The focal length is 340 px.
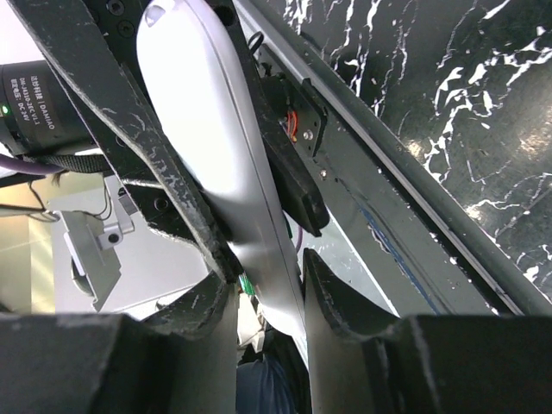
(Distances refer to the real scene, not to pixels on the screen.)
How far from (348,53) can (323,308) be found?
13.05 inches

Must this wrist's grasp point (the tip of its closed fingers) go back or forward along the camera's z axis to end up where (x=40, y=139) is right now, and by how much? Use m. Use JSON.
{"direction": "forward", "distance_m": 0.043}

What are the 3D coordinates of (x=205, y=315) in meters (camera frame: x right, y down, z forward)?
(-0.017, 0.023, 0.076)

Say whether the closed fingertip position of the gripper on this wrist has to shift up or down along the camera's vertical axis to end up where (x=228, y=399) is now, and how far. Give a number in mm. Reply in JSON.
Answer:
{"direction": "down", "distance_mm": 28}

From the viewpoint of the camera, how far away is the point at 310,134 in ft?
1.465

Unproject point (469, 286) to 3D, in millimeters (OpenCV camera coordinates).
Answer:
(162, 65, 285)

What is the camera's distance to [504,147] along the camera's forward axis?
22.7cm

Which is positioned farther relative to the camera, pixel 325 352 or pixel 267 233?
pixel 267 233

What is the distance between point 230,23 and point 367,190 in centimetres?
28.8

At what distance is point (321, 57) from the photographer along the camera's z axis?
396 mm

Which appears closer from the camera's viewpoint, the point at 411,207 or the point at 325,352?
the point at 325,352

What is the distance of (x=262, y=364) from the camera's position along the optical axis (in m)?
1.078

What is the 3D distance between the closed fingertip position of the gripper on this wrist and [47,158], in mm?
160

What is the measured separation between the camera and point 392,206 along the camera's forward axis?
1.143 ft

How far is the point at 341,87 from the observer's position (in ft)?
1.241

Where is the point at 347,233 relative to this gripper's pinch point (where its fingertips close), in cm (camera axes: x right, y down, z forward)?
(9.0, 1.0, 29.0)

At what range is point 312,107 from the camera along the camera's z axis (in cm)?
42.6

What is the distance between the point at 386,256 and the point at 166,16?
351mm

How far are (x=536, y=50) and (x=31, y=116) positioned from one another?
29.2 centimetres

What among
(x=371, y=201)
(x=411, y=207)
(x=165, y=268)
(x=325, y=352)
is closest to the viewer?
(x=325, y=352)

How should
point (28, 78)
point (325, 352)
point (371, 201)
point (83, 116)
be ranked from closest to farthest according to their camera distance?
point (325, 352) < point (83, 116) < point (28, 78) < point (371, 201)

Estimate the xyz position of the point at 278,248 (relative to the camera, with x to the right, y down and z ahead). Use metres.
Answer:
(0.000, 0.012, 0.106)

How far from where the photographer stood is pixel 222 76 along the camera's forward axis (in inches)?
2.74

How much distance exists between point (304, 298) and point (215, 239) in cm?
4.7

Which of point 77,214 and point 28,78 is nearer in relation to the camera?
point 28,78

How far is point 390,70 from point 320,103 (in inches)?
5.04

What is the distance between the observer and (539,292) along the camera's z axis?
0.233 m
